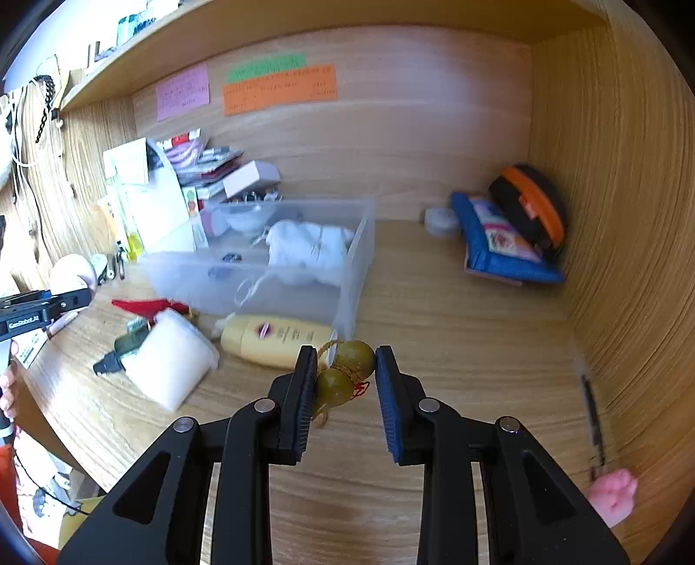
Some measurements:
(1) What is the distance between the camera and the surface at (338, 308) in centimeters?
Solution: That's 21.7 centimetres.
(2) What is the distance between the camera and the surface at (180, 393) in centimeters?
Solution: That's 17.1 centimetres.
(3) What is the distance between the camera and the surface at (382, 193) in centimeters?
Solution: That's 42.2 centimetres.
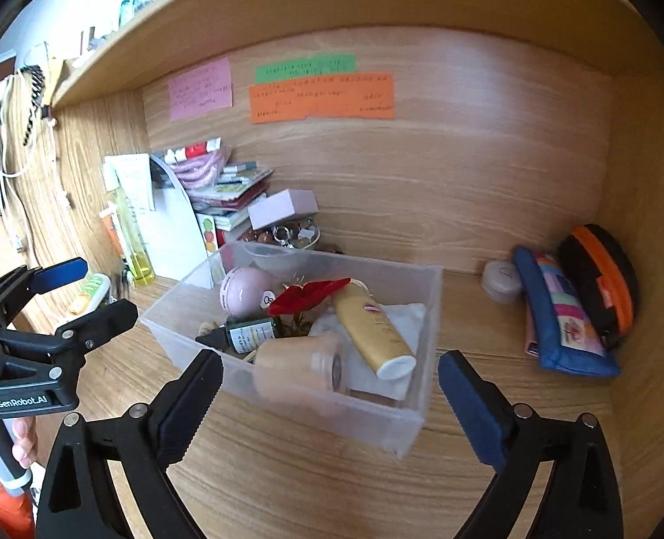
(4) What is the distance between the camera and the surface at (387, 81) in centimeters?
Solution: That's 26.8 centimetres.
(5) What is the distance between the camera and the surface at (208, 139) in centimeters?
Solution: That's 37.6 centimetres.
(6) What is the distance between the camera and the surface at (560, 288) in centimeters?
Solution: That's 22.2 centimetres.
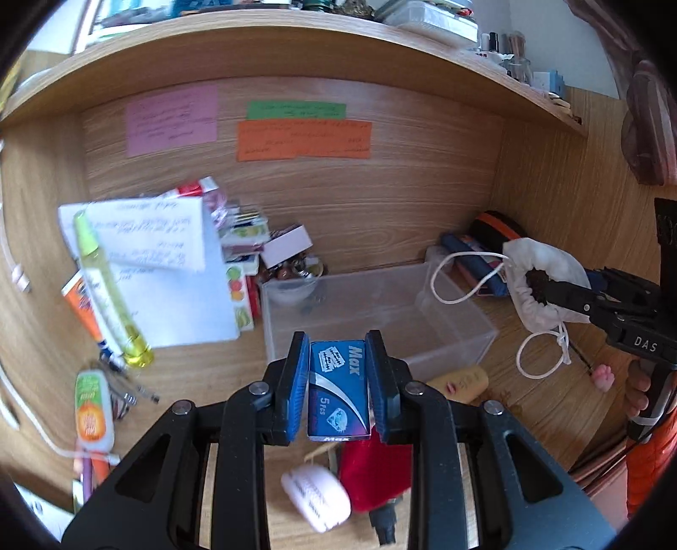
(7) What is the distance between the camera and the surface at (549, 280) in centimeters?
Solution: That's 16.9 centimetres.
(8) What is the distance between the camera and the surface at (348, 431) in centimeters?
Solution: That's 8.8 centimetres.
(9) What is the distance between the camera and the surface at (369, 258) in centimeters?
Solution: That's 49.1 centimetres.
